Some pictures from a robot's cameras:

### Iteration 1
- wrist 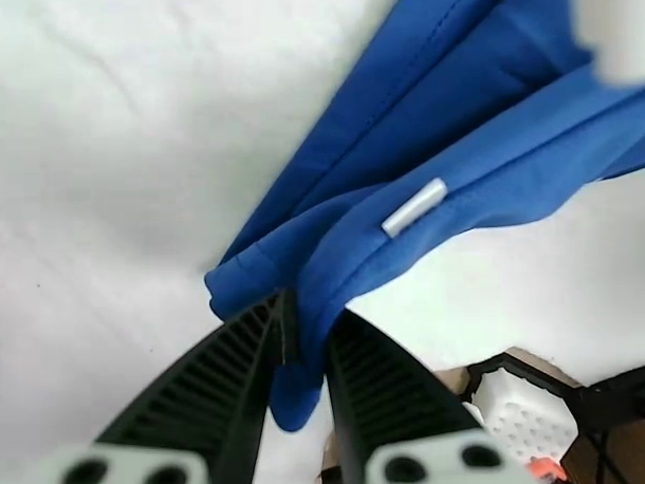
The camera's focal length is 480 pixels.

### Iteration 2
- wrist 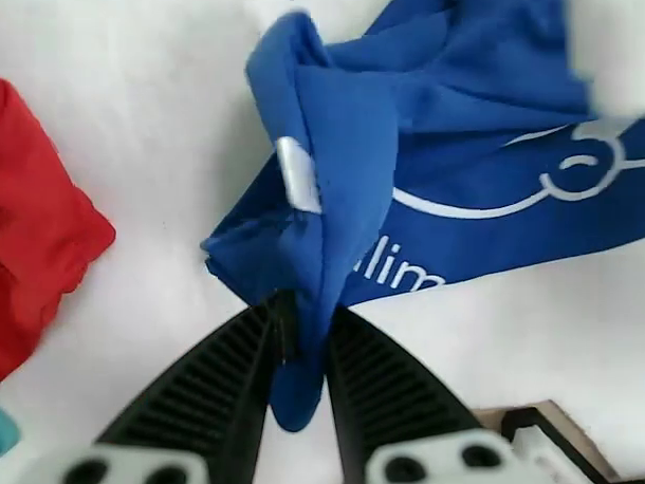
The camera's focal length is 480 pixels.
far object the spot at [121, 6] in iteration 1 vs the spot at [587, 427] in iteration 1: The spot at [587, 427] in iteration 1.
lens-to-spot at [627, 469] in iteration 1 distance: 25 cm.
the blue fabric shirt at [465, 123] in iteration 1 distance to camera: 14 cm.
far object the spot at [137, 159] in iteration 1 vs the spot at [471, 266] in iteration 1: The spot at [471, 266] in iteration 1.
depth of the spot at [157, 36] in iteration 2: 19 cm.
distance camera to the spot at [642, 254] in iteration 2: 20 cm.
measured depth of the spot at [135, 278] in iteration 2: 22 cm.
